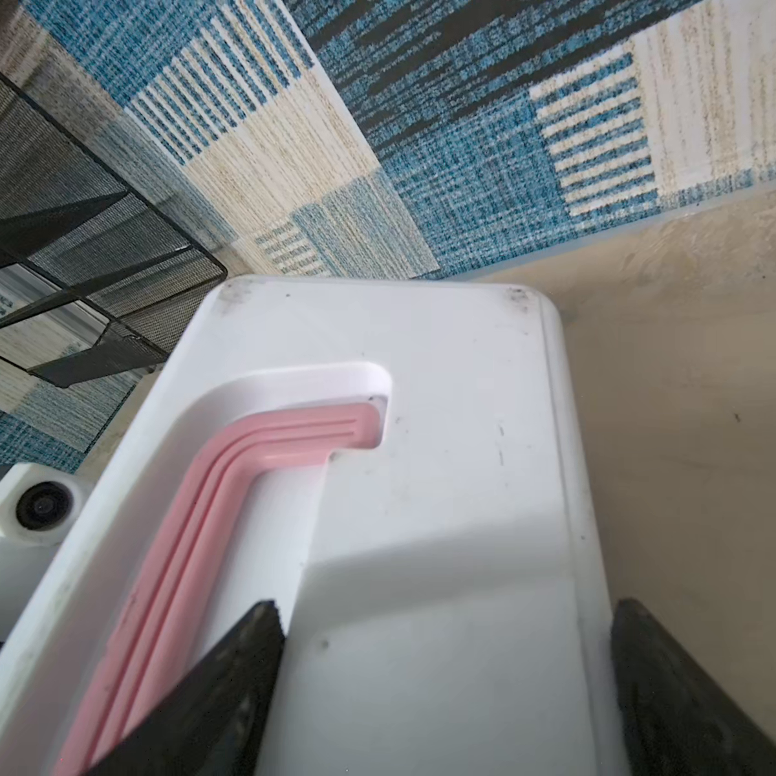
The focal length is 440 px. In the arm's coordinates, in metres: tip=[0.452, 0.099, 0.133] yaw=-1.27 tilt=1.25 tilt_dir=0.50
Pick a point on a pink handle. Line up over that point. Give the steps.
Pink handle: at (235, 484)
Where the gripper would land: (440, 633)
Offset right in the picture ≈ -0.068 m
Offset up in the picture ≈ 0.046 m
Picture right, in the arm's axes = (cos(yaw), sin(yaw)) = (cos(-1.27), sin(-1.27)) = (0.296, -0.955)
Picture up, in the arm's axes = (-sin(yaw), cos(yaw)) = (0.955, 0.296)
Move = offset right × picture right + offset up × picture up = -0.068 × (0.296, -0.955) + 0.046 × (0.955, 0.296) = (0.024, 0.079) m
Goal = tip + move = (0.452, 0.099) + (0.024, 0.079) = (0.476, 0.178) m
Distance to move = √(0.024² + 0.079²) = 0.083 m
Already lined up (within 0.02 m)? 0.083 ≥ 0.02, so no
